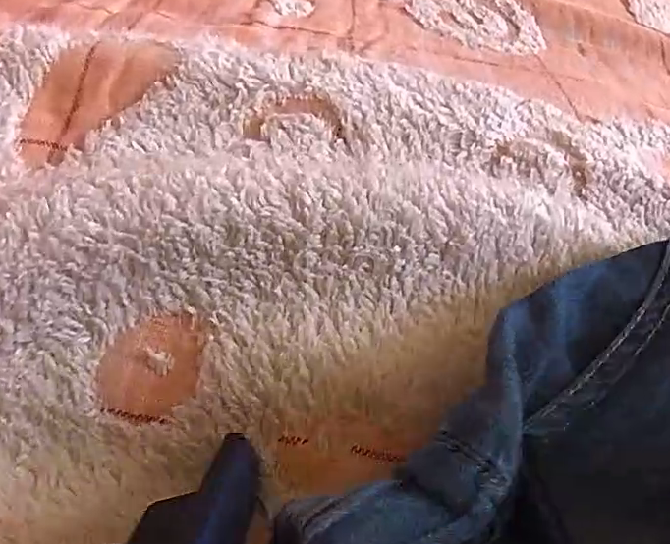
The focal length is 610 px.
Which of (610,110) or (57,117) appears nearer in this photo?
(57,117)

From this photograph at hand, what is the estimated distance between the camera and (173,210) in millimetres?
137

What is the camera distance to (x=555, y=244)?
0.495ft

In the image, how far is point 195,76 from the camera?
0.157 m

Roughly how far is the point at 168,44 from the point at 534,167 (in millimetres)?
111

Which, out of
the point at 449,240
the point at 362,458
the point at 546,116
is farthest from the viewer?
the point at 546,116

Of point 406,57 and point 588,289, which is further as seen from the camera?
point 406,57

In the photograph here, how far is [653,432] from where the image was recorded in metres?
0.110

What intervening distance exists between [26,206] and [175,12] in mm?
104

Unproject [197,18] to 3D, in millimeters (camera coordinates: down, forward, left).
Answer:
(-90, 197, 49)

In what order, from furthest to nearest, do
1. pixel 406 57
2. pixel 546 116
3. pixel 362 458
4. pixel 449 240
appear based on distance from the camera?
1. pixel 406 57
2. pixel 546 116
3. pixel 449 240
4. pixel 362 458

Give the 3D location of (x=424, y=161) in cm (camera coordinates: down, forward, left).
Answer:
(-2.9, 15.7, -2.4)

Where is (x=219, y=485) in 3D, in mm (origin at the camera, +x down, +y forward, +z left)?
(36, 98, 20)

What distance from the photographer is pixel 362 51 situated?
20.4 cm

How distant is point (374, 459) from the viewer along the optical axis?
0.120 meters

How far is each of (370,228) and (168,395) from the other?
6.1 cm

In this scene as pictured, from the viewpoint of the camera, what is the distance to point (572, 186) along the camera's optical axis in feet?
0.545

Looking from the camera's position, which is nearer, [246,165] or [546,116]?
[246,165]

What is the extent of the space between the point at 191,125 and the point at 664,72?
0.219 meters

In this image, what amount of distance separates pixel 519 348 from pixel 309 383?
44mm

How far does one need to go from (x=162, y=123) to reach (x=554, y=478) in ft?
0.406

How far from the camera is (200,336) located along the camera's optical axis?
0.126 m

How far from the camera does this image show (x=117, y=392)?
11.7 cm
